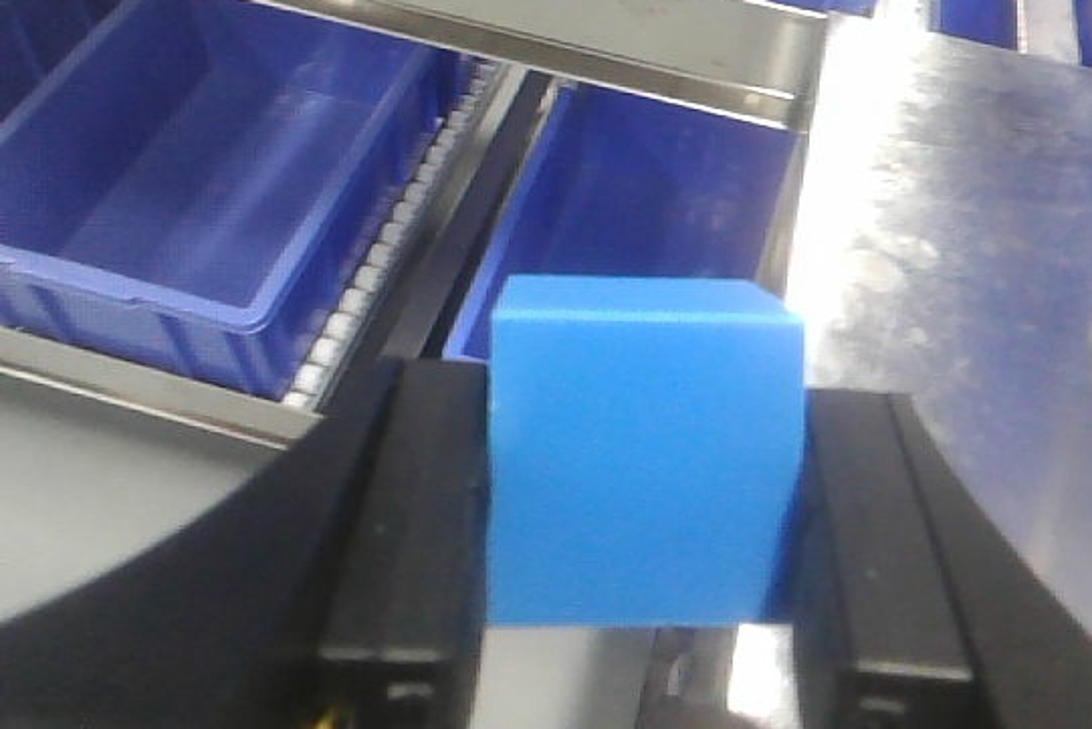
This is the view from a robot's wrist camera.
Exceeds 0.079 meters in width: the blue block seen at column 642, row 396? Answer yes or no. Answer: no
